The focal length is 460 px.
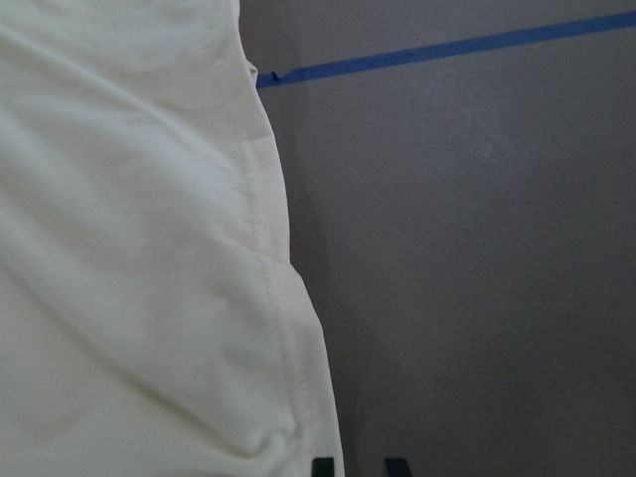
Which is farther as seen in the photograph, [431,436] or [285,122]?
[285,122]

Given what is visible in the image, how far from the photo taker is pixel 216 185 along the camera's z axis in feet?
0.786

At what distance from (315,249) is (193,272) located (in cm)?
6.0

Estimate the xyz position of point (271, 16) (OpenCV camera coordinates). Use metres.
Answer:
(-0.030, -0.142, 0.295)

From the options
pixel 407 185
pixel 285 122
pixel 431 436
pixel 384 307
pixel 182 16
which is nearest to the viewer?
pixel 431 436

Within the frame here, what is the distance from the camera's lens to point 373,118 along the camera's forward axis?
254 mm

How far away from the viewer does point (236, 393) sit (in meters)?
0.198

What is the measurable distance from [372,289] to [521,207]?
8.3cm

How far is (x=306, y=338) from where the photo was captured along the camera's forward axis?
0.203 m

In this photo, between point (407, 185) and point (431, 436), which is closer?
point (431, 436)

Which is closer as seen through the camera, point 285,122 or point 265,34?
point 285,122

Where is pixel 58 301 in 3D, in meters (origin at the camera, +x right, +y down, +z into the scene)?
(-0.125, 0.031, 0.220)

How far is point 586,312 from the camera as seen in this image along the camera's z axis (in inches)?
7.89

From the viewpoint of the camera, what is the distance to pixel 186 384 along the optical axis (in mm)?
201

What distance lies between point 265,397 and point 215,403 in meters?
0.022

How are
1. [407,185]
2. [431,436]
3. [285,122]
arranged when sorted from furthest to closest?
[285,122], [407,185], [431,436]

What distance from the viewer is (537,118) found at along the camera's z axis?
238mm

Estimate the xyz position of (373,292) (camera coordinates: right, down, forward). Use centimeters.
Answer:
(2.6, 2.6, 21.8)

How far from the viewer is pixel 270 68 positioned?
27.9 centimetres

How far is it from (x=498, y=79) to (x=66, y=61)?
252 millimetres

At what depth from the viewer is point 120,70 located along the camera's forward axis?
0.276 meters

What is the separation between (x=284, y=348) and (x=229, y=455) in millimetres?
50

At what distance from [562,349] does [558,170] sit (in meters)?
0.087
